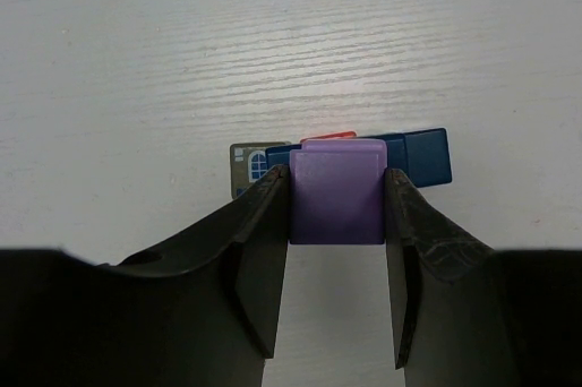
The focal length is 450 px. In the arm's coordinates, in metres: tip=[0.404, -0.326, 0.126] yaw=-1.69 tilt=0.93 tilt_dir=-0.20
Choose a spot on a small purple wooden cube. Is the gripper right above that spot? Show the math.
Small purple wooden cube: pixel (337, 173)
Spot straight below the gripper: (337, 177)
Gap right in the image ≈ -0.001 m
Gap up in the image ≈ 0.002 m
Image right, in the arm's axes = (cos(yaw), sin(yaw)) = (cos(-1.69), sin(-1.69)) = (-0.119, -0.993)
Image up, in the arm's axes = (-sin(yaw), cos(yaw)) = (0.993, -0.119)
Move = gap right × image right + gap up × image up = -0.001 × (-0.119, -0.993) + 0.002 × (0.993, -0.119) = (0.002, 0.001) m
Goal = tip + move = (0.404, -0.326) + (0.002, 0.001) = (0.406, -0.325) m
Distance to move = √(0.002² + 0.001²) = 0.002 m
Lined up (within 0.02 m)? 0.002 < 0.02, so yes
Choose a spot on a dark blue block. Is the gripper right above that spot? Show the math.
Dark blue block: pixel (428, 156)
Spot straight below the gripper: (337, 177)
Gap right in the image ≈ 0.053 m
Gap up in the image ≈ 0.005 m
Image right, in the arm's axes = (cos(yaw), sin(yaw)) = (cos(-1.69), sin(-1.69)) = (-0.119, -0.993)
Image up, in the arm's axes = (-sin(yaw), cos(yaw)) = (0.993, -0.119)
Move = gap right × image right + gap up × image up = 0.053 × (-0.119, -0.993) + 0.005 × (0.993, -0.119) = (-0.001, -0.053) m
Goal = tip + move = (0.404, -0.326) + (-0.001, -0.053) = (0.403, -0.379) m
Distance to move = √((-0.001)² + (-0.053)²) = 0.053 m
Lined up (within 0.02 m)? 0.053 ≥ 0.02, so no
